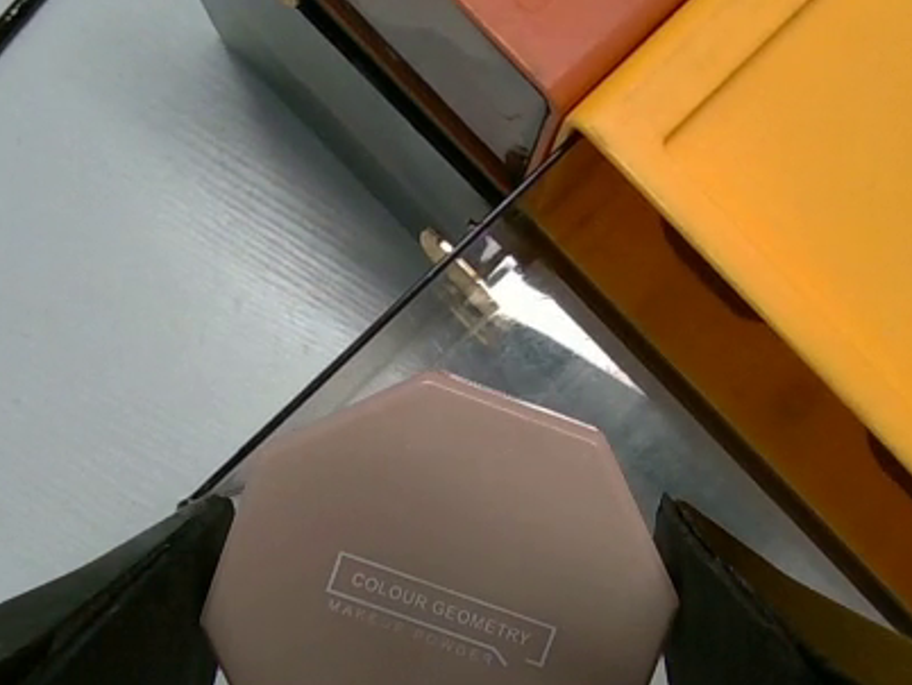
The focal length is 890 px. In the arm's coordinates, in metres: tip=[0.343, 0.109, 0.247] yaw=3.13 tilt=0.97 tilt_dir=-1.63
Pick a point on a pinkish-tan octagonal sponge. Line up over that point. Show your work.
Pinkish-tan octagonal sponge: pixel (441, 606)
Spot straight below the gripper: (446, 520)
Error right in the image ≈ -0.002 m
Error up in the image ≈ -0.011 m
Image right, in the arm's axes = (cos(yaw), sin(yaw)) = (cos(3.13), sin(3.13)) = (-1.000, 0.012)
Image up, in the arm's axes = (-sin(yaw), cos(yaw)) = (-0.012, -1.000)
Move = error right × image right + error up × image up = -0.002 × (-1.000, 0.012) + (-0.011) × (-0.012, -1.000) = (0.002, 0.011) m
Goal = tip + move = (0.343, 0.109) + (0.002, 0.011) = (0.345, 0.120) m
Distance to move = √(0.002² + 0.011²) = 0.011 m
Lined up before the move (within 0.02 m)? 0.011 < 0.02, so yes
